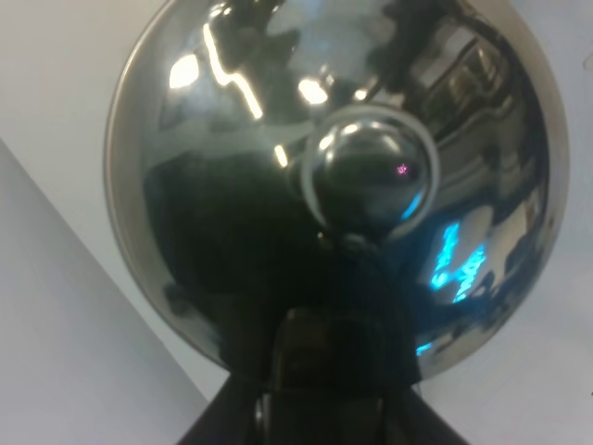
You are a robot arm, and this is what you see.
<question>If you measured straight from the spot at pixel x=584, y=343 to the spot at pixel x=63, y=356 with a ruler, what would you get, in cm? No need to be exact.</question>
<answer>about 32 centimetres</answer>
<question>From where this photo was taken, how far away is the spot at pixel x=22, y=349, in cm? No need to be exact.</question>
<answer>about 38 centimetres</answer>
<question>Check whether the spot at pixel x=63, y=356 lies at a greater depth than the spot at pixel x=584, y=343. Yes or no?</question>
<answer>yes</answer>
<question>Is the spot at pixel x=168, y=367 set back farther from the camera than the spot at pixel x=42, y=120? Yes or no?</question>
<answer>yes</answer>
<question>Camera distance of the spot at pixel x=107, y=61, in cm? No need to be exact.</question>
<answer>about 27 centimetres</answer>
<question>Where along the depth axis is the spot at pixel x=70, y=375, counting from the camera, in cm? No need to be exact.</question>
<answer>about 39 centimetres</answer>
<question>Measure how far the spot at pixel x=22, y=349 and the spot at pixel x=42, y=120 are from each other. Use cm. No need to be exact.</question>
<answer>about 16 centimetres</answer>
